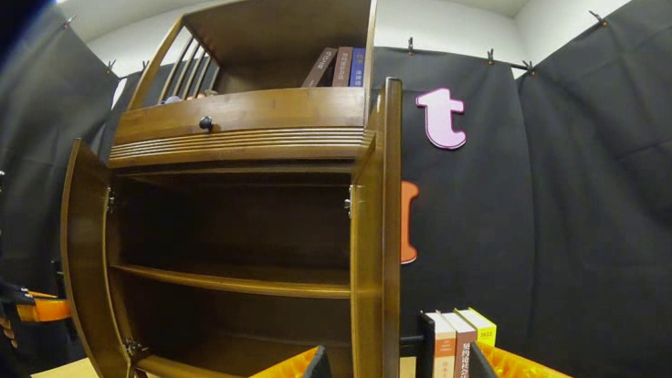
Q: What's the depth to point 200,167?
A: about 43 cm
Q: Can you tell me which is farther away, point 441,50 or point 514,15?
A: point 514,15
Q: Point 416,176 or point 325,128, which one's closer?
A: point 325,128
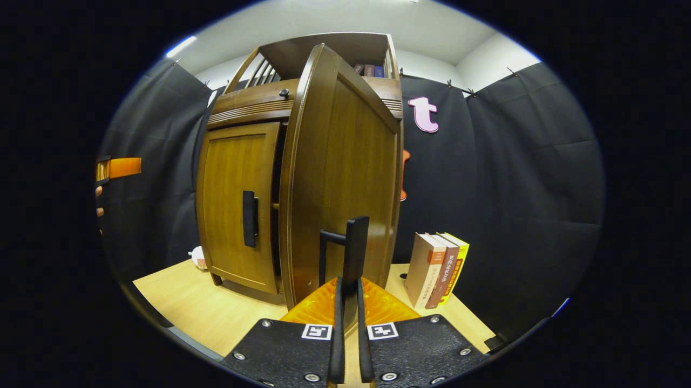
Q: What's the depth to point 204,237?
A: about 32 cm
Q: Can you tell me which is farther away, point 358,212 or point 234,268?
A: point 234,268
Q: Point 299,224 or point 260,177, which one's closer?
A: point 299,224
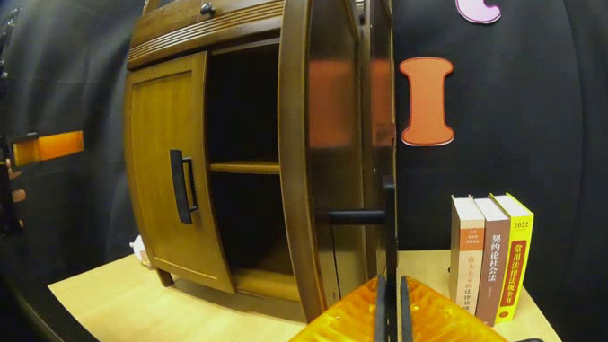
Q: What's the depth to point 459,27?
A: about 63 cm
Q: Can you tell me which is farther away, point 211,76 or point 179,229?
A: point 179,229
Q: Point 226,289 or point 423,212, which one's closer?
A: point 226,289
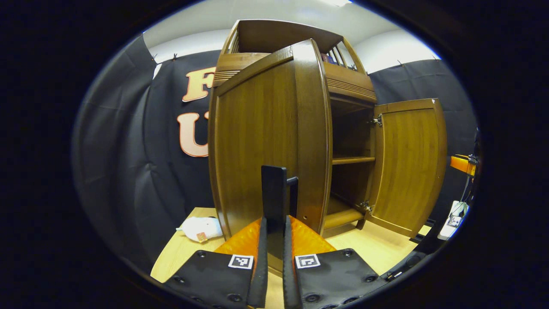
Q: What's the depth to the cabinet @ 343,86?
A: about 35 cm
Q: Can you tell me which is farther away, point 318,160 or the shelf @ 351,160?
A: the shelf @ 351,160
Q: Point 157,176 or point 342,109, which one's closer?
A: point 342,109
